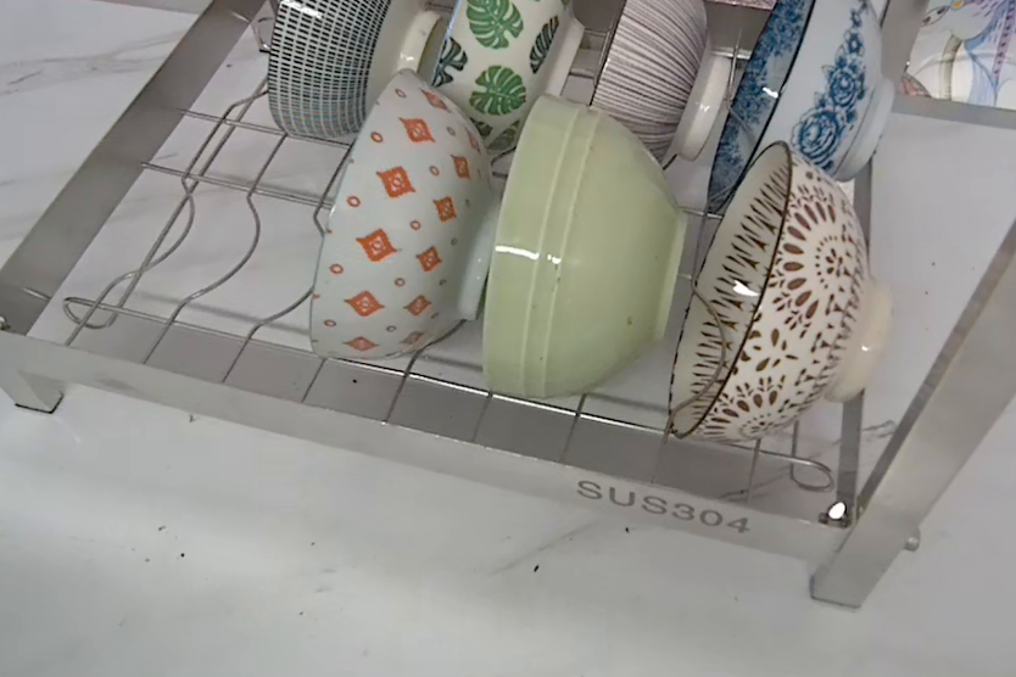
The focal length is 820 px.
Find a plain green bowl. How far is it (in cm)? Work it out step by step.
Position in the image: (589, 228)
Endpoints: (496, 238), (678, 270)
Size in pixels = √((678 − 496)² + (270 − 238)²) = 185 px
Real size ≈ 6.8 cm
Depth = focal length × real size ÷ size in pixels = 820 × 6.8 ÷ 185 = 30.1 cm
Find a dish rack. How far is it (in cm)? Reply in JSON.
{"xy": [141, 289], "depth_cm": 43.5}
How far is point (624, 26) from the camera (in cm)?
34.9
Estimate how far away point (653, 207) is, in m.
0.294
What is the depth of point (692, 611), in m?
0.339
